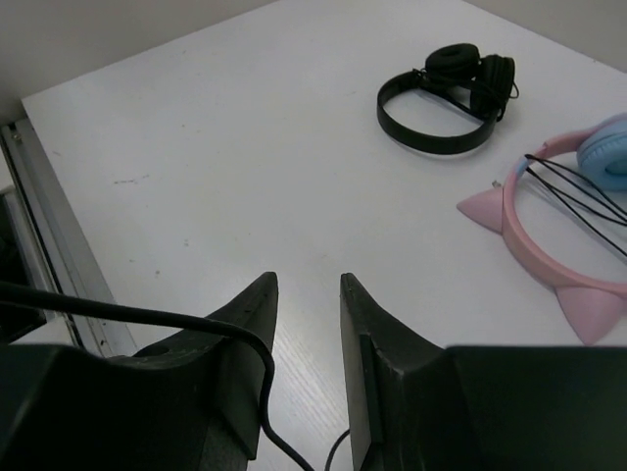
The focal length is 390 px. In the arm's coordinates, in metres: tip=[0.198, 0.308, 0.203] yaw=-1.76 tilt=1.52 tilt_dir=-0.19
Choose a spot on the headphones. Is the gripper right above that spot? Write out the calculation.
Headphones: pixel (456, 66)
Going straight down, the gripper lands at: (330, 403)
Gap right in the picture ≈ 0.161 m
Gap up in the picture ≈ 0.377 m
Picture right, in the arm's axes = (cos(yaw), sin(yaw)) = (cos(-1.76), sin(-1.76)) = (-0.188, -0.982)
Picture up, in the arm's axes = (-sin(yaw), cos(yaw)) = (0.982, -0.188)
Move = gap right × picture right + gap up × picture up = 0.161 × (-0.188, -0.982) + 0.377 × (0.982, -0.188) = (0.340, -0.229) m
Target = tip + move = (0.198, 0.308) + (0.340, -0.229) = (0.538, 0.079) m
Distance to move = √(0.340² + (-0.229)²) = 0.410 m
Lined up (within 0.02 m)? 0.410 ≥ 0.02, so no
